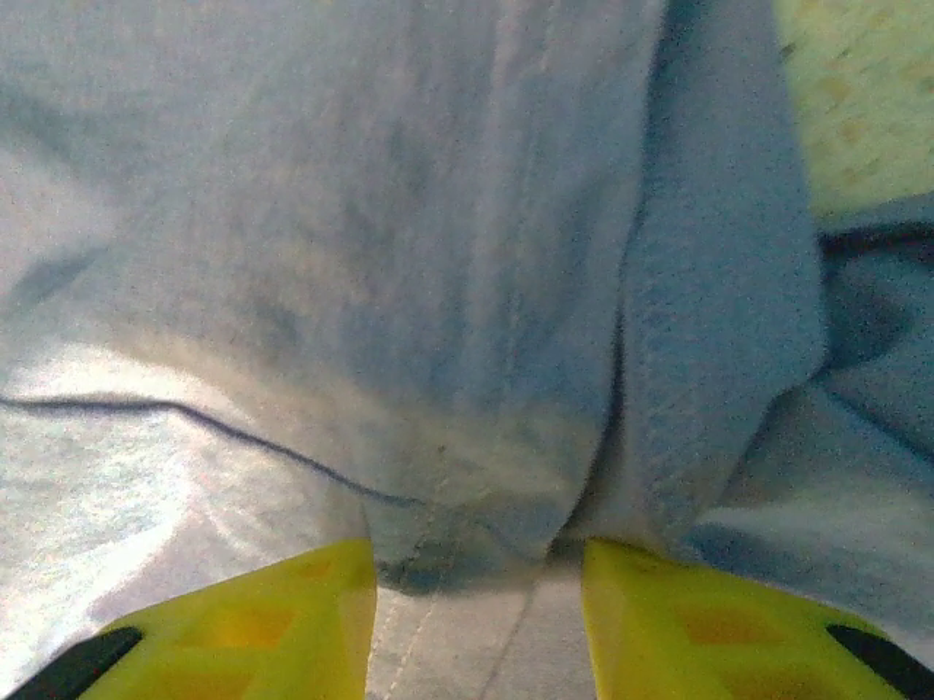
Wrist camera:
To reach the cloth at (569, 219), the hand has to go right.
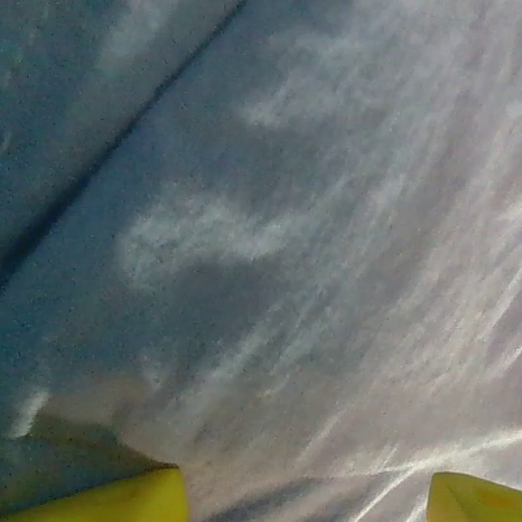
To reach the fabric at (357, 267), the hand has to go right.
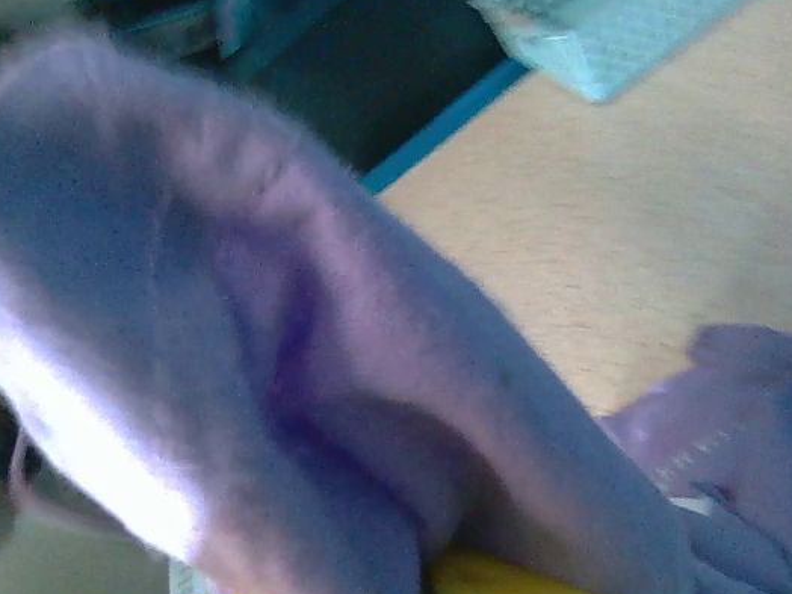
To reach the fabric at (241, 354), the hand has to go left.
